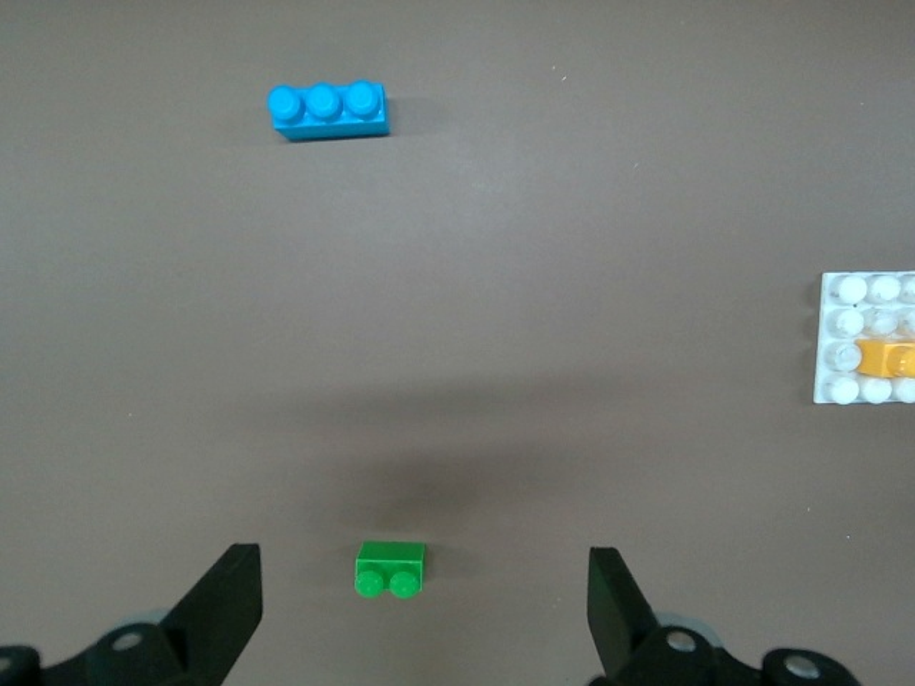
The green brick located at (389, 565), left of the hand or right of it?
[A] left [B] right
A
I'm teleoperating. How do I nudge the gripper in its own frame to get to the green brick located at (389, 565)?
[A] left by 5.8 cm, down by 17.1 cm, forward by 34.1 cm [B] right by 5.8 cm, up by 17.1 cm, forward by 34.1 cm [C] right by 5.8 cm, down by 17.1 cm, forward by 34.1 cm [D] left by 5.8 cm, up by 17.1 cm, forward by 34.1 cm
A
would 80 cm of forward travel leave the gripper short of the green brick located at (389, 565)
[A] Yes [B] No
B
